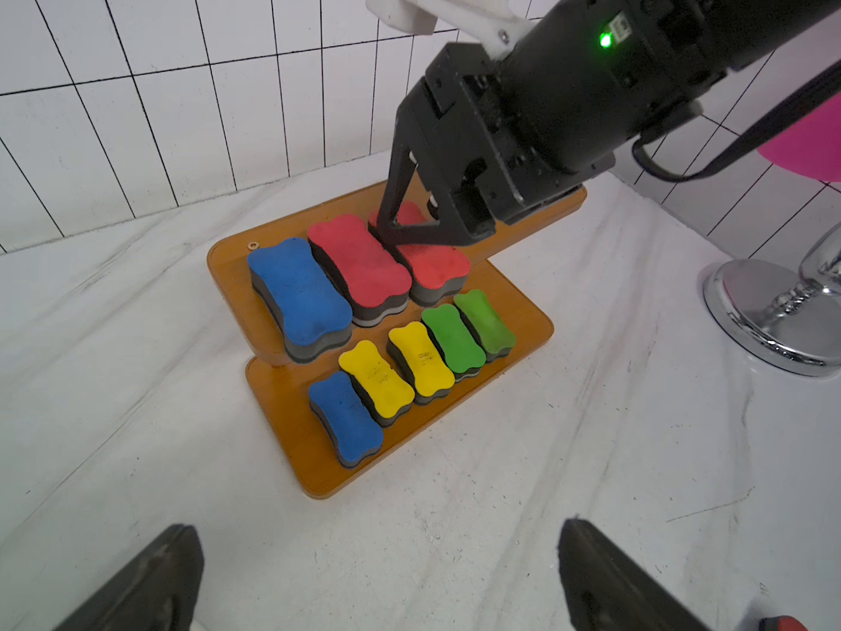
Looking through the wrist camera, the vertical separation between the gripper's forward line and the red eraser at x=369, y=277 is 0.7 cm up.
The forward offset of the red eraser at x=369, y=277 from the gripper's fingertips along the approach axis is 14.1 cm.
The distance separating the blue eraser at x=354, y=431 from the fingertips is 21.2 cm.
The arm's lateral step to align the jaws with the red eraser at x=369, y=277 is 0.1 cm to the right.
